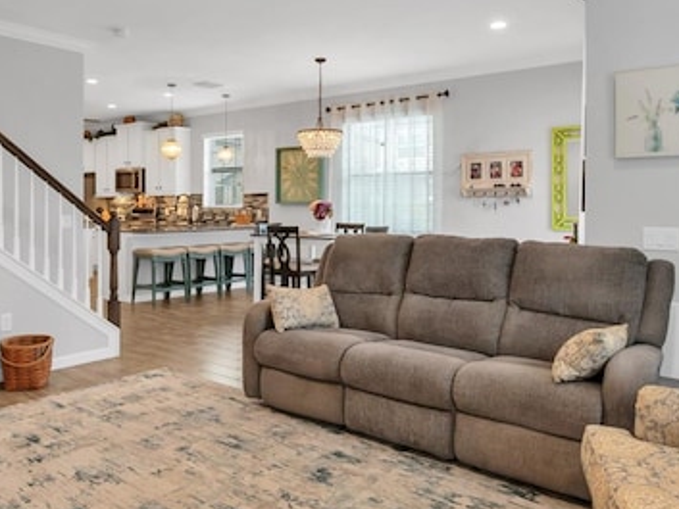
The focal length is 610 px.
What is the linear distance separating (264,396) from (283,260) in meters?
2.69

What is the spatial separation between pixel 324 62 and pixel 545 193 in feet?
9.14

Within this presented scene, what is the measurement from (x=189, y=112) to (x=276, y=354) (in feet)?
24.4

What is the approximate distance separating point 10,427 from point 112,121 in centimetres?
893

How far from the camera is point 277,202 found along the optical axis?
9082 millimetres

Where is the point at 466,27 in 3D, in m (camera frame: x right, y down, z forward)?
(1.11, -2.02, 5.41)

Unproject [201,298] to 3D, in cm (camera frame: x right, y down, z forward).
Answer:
(-179, 56, 766)

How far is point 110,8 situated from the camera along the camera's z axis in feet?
14.9

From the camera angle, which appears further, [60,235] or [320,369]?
[60,235]

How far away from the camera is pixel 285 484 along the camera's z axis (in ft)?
8.91

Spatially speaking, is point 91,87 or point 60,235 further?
point 91,87

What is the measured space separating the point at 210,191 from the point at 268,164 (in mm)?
1523

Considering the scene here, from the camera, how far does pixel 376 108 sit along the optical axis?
7.79 m

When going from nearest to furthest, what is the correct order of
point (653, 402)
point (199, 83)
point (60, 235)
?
point (653, 402) → point (60, 235) → point (199, 83)

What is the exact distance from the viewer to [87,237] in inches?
199

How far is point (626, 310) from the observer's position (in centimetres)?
307

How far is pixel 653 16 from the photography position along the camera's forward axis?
11.1 feet

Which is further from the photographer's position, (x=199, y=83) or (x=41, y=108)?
(x=199, y=83)

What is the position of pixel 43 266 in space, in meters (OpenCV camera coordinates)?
(-2.43, 0.09, 4.76)

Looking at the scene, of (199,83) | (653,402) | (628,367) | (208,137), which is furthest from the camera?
(208,137)

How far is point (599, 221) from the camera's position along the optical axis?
3.64m

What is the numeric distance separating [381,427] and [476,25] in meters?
3.73

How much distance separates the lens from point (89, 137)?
10960 mm
